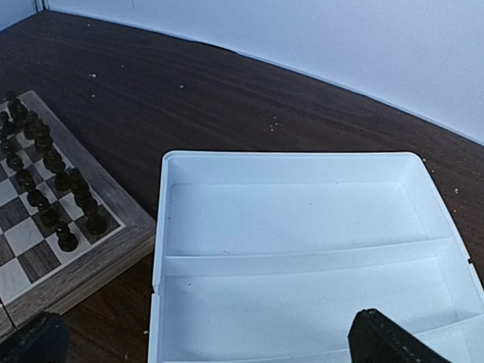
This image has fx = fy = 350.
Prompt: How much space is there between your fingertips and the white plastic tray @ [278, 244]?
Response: about 0.213 metres

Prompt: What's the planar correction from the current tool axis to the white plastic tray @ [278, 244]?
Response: 0.064 metres to the right; 0.105 metres down

